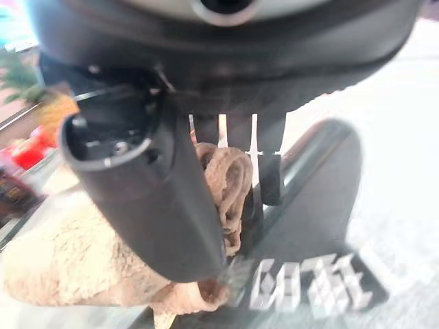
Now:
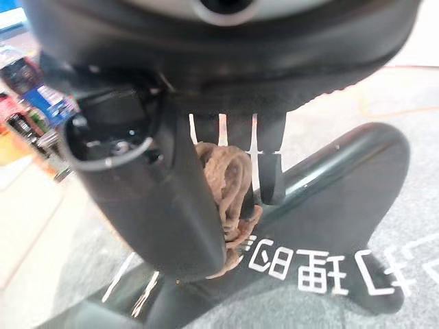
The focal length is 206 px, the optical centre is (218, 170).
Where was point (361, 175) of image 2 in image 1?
[325, 166]
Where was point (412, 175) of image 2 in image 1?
[368, 155]
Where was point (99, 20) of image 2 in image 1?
on the gripper
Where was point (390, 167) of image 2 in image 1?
[347, 153]
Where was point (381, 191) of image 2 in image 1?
[349, 176]
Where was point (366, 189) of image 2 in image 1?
[335, 178]
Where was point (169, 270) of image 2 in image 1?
on the gripper
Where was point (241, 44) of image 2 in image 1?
on the gripper
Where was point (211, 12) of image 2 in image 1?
on the gripper
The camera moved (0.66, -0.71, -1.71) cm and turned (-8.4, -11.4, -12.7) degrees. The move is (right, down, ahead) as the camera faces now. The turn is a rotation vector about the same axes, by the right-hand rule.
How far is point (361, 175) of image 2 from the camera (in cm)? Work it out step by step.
In image 1: (325, 166)
Lens distortion: small
Without the rotation = (325, 166) rotated by (8.4, 11.4, 12.7) degrees = (386, 165)
Parallax in x = 386 − 361 = 25 px
Pixels from centre = 386 − 218 = 168 px
Depth = (focal length × move right − pixels from centre × move ahead) ÷ parallax = (206 × 0.66 − 168 × (-1.71)) ÷ 25 = (135.96 − (-287.28)) ÷ 25 = 423.24 ÷ 25 = 16.9 cm
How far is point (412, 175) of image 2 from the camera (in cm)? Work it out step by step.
In image 1: (368, 155)
Lens distortion: small
Without the rotation = (368, 155) rotated by (8.4, 11.4, 12.7) degrees = (448, 164)
Parallax in x = 448 − 412 = 36 px
Pixels from centre = 448 − 218 = 230 px
Depth = (focal length × move right − pixels from centre × move ahead) ÷ parallax = (206 × 0.66 − 230 × (-1.71)) ÷ 36 = (135.96 − (-393.3)) ÷ 36 = 529.26 ÷ 36 = 14.7 cm
